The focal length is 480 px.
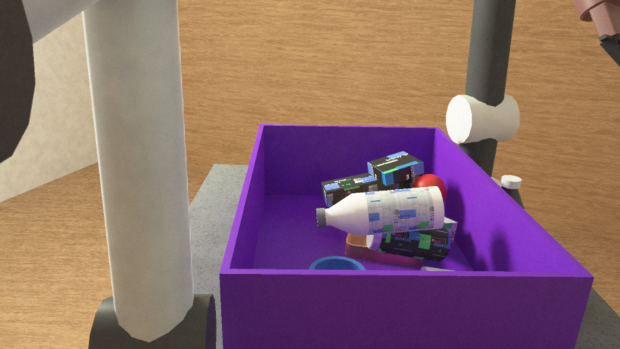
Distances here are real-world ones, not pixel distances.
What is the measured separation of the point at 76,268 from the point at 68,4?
2569mm

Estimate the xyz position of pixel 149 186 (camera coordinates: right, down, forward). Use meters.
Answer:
(-0.124, 0.010, 0.370)

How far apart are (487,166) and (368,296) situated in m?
0.680

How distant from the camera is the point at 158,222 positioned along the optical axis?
0.380 m

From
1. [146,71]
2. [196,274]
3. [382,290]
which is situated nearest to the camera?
[146,71]

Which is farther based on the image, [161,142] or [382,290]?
[382,290]

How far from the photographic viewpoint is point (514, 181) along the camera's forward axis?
0.786 metres

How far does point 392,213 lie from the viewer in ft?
2.347

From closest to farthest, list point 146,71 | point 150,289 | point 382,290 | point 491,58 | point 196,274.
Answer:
point 146,71, point 150,289, point 382,290, point 196,274, point 491,58

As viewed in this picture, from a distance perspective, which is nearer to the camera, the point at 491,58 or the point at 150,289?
the point at 150,289

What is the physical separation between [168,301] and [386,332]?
0.831ft

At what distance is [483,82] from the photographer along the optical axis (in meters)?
1.025

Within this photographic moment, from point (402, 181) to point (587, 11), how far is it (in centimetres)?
41.4

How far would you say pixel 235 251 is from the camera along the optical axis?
560 millimetres

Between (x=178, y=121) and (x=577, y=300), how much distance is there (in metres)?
0.460

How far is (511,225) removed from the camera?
69.0 centimetres

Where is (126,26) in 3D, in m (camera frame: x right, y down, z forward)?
(-0.129, -0.104, 0.334)

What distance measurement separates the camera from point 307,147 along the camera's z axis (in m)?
1.072

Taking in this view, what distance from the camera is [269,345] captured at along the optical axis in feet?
1.758

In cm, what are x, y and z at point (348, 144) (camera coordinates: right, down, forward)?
(8.7, -6.8, 107.3)

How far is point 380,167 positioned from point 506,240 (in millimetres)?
287

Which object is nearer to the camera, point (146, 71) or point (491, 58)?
point (146, 71)

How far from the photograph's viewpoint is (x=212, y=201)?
1074 mm
